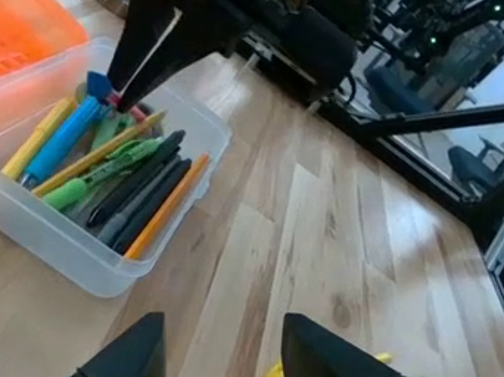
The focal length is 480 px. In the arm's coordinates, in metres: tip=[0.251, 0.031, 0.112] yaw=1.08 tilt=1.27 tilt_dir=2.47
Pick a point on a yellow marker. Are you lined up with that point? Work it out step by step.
Yellow marker: pixel (64, 106)
Going straight down, the gripper lands: below the image
Offset right in the image ≈ -0.059 m
Offset up in the image ≈ 0.240 m
Image right, in the arm's axes = (cos(yaw), sin(yaw)) = (cos(1.08), sin(1.08)) = (0.471, 0.882)
Image up, in the arm's axes = (-sin(yaw), cos(yaw)) = (-0.882, 0.471)
Move = offset right · image right + offset up · image up = -0.059 · (0.471, 0.882) + 0.240 · (-0.882, 0.471) = (-0.239, 0.061) m
New position = tip + move = (0.251, 0.031) + (-0.239, 0.061) = (0.012, 0.092) m
Distance to move = √((-0.239)² + 0.061²) = 0.247 m
Lined up (within 0.02 m)? 0.247 ≥ 0.02, so no
